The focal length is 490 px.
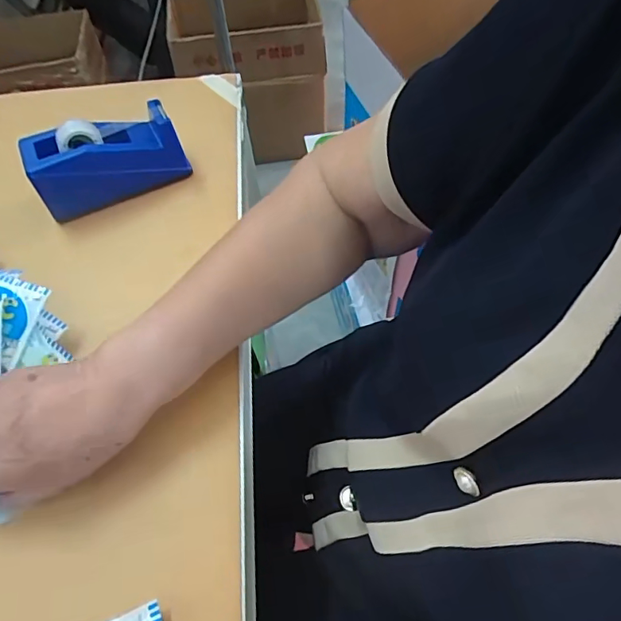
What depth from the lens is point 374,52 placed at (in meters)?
0.655

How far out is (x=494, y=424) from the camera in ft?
0.759

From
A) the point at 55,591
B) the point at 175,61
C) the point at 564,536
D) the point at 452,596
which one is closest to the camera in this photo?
the point at 564,536

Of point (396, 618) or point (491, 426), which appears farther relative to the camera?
point (396, 618)

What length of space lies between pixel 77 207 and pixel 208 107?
219 millimetres

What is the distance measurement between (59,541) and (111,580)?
4.6 centimetres

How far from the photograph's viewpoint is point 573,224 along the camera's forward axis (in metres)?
0.205

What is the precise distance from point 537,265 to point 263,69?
1181 mm

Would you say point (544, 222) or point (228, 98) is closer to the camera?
point (544, 222)

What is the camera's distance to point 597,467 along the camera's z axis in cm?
19.5

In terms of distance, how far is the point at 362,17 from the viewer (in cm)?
63.0

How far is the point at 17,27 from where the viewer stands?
1.213m

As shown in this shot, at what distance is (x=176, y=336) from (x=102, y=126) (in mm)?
275

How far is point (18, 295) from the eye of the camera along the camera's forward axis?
1.265 feet

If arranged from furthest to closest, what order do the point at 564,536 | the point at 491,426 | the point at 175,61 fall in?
the point at 175,61, the point at 491,426, the point at 564,536

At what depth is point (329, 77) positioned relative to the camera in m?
1.508

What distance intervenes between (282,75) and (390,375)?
44.59 inches

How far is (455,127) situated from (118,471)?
31.4cm

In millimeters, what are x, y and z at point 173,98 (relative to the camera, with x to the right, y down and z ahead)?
(-170, -263, 600)

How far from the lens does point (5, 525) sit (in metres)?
0.333

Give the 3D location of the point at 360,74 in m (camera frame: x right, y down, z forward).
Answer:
(0.068, -0.325, 0.677)

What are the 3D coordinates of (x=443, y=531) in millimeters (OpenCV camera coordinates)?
(75, 125, 276)

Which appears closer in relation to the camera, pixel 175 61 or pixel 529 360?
pixel 529 360
